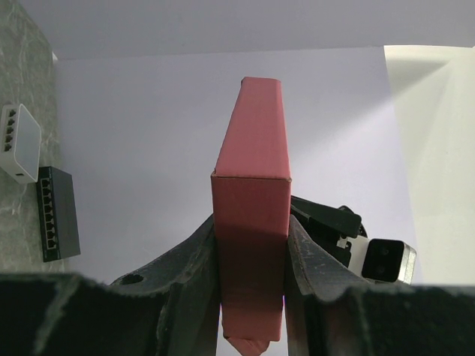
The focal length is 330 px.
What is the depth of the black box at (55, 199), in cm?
56.7
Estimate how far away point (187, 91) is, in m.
0.819
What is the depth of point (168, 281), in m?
0.075
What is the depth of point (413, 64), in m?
1.069
